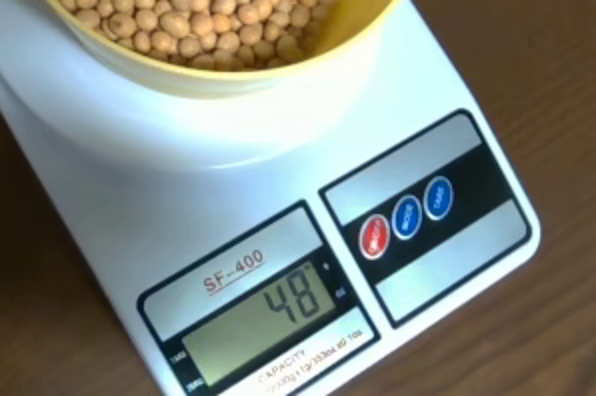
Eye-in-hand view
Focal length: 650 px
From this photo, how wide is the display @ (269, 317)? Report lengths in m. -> That'd be about 0.02 metres.
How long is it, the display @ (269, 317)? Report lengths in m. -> Best guess, 0.05 metres.
